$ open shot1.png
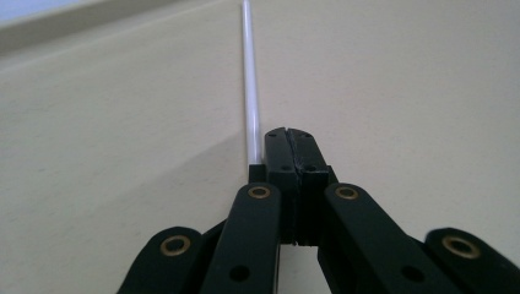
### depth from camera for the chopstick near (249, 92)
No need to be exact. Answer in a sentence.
That's 12 cm.

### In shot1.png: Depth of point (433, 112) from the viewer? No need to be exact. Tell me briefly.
Maybe 15 cm.

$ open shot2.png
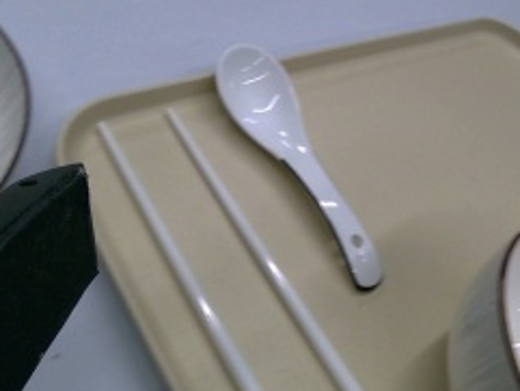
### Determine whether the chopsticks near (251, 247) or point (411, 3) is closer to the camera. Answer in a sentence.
That's the chopsticks near (251, 247).

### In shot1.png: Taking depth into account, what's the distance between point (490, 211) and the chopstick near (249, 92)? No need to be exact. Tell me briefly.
Looks like 13 cm.

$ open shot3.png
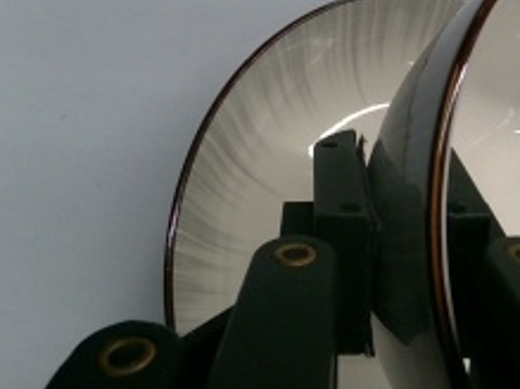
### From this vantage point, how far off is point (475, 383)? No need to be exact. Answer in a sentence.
It's about 7 cm away.

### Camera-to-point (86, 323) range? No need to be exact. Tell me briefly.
14 cm or so.

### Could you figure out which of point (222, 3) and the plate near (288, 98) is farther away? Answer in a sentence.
That would be point (222, 3).

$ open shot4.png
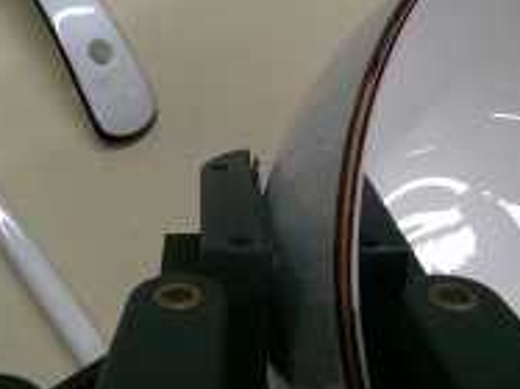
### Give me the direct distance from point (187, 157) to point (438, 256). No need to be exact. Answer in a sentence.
I get 7 cm.

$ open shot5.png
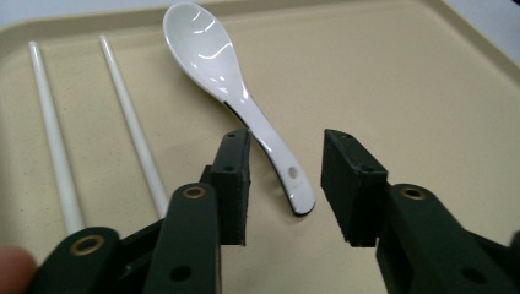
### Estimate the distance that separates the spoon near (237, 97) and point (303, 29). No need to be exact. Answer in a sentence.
It's about 10 cm.

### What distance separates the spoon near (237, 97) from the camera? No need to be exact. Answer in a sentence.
Its depth is about 16 cm.

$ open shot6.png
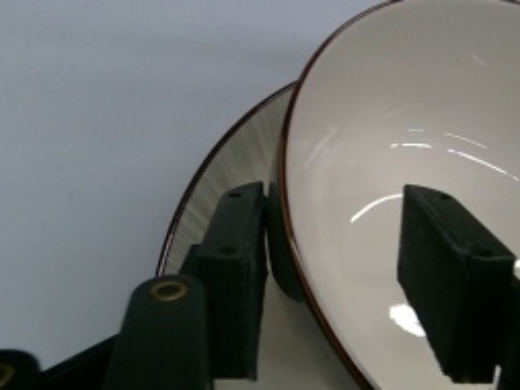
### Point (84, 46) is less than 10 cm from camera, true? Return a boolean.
False

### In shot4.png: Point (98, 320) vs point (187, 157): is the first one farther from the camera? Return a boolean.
False

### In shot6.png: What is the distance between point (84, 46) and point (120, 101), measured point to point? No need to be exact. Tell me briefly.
3 cm

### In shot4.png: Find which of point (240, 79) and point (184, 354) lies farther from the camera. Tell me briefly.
Farther: point (240, 79)

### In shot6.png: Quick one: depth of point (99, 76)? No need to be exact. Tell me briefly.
Maybe 17 cm.

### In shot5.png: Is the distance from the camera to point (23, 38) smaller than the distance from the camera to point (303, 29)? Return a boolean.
True

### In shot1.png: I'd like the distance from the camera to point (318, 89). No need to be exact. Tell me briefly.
Somewhere near 13 cm.

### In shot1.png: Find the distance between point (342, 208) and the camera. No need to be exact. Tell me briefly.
Maybe 7 cm.

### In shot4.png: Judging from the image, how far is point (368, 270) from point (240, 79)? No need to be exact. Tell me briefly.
Around 10 cm, point to point.

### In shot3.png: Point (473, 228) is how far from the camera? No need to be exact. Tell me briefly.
7 cm or so.

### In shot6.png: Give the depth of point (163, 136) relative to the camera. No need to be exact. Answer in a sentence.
The camera is 16 cm from point (163, 136).

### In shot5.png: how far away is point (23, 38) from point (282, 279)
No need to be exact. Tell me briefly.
Straight line: 18 cm.

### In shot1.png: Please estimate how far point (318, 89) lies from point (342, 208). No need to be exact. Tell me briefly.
About 8 cm apart.

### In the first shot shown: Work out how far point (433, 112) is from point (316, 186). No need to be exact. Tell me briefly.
~11 cm

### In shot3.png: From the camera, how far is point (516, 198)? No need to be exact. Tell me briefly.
15 cm, roughly.

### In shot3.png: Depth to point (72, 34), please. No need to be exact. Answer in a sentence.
It's roughly 16 cm from the lens.

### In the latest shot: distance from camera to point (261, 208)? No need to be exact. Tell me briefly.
Roughly 10 cm from the viewpoint.

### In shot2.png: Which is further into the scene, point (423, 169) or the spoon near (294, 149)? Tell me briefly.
Probably point (423, 169).

